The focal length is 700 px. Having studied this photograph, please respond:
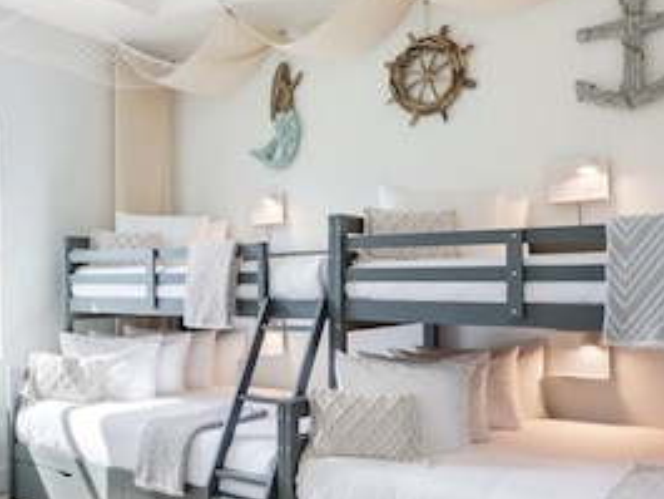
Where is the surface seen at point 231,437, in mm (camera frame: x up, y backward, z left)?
(-778, -2815, 421)

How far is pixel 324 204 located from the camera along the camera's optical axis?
4.14m

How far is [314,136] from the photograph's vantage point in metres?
4.20

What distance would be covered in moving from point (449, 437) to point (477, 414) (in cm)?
26

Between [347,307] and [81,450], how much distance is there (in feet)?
5.06

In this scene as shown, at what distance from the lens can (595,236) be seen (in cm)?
225

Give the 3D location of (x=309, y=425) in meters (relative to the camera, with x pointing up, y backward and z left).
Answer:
(-0.69, -2.71, 0.10)

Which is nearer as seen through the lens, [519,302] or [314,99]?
[519,302]

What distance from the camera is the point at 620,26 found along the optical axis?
10.8 feet

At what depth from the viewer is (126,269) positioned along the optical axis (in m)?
3.82

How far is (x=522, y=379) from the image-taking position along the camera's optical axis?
129 inches

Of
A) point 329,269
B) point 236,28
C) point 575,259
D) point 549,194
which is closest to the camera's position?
point 575,259

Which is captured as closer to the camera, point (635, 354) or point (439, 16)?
point (635, 354)

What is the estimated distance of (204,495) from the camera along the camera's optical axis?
2.78 metres

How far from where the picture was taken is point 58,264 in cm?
417

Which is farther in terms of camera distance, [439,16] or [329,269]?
[439,16]

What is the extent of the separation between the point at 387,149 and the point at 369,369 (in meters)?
1.54

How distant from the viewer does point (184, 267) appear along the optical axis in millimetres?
3465

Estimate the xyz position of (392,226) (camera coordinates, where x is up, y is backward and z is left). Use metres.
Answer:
(0.09, -3.36, -0.27)

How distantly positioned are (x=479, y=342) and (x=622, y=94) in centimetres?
130

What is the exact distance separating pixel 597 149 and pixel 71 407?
283 cm

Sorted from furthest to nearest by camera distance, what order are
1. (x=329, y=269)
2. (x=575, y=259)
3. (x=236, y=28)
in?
(x=236, y=28) > (x=329, y=269) > (x=575, y=259)

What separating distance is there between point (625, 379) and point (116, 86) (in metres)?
3.39
